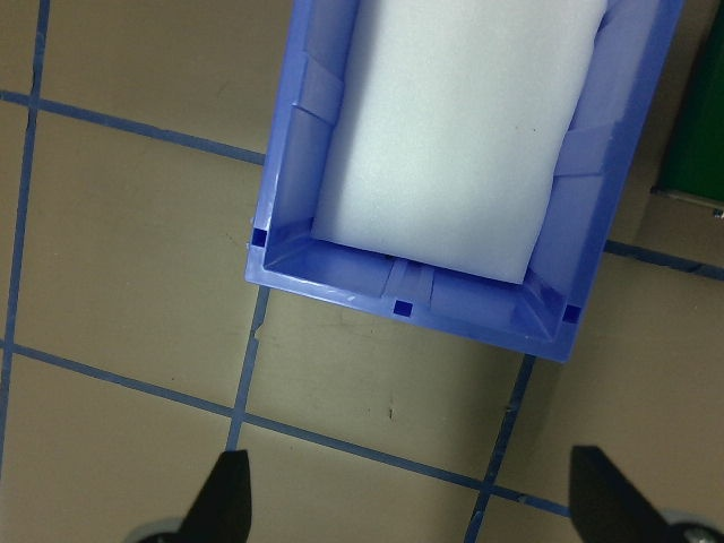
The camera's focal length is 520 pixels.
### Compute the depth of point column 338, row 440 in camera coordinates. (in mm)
about 486 millimeters

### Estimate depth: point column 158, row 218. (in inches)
about 18.5 inches

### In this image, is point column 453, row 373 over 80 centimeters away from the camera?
no

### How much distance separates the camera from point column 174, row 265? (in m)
about 0.477 meters

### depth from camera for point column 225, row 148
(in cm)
about 45.1 centimeters

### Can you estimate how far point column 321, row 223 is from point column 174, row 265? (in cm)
about 15.5 centimeters

